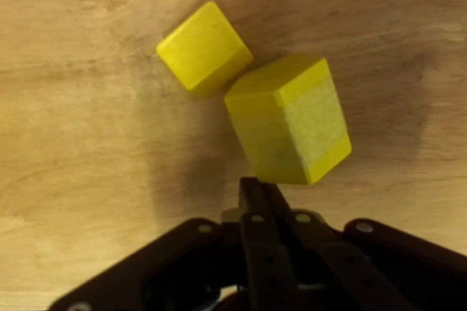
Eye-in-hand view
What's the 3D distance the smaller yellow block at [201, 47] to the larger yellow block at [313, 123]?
0.050m
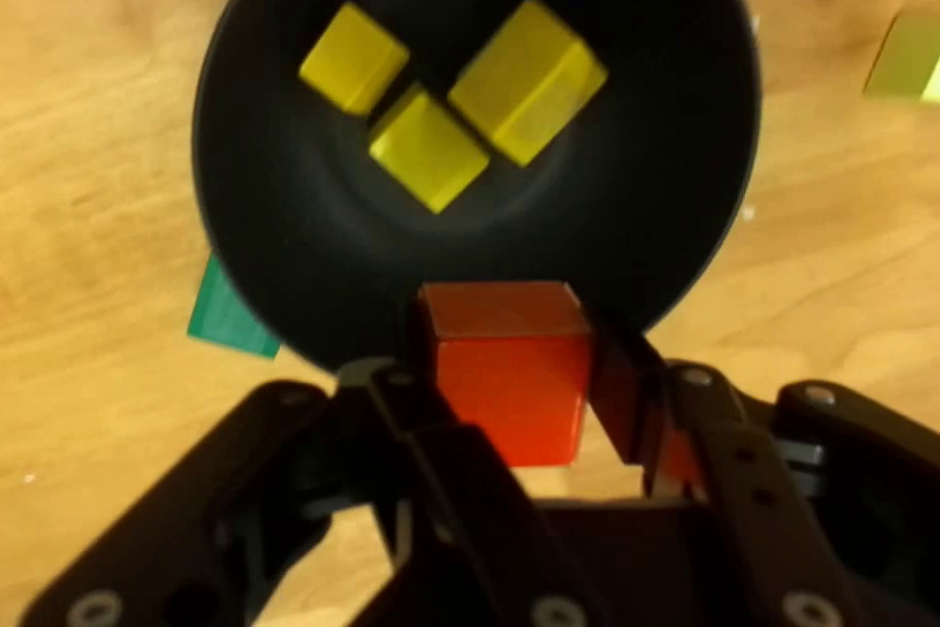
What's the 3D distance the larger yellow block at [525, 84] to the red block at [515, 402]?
0.119m
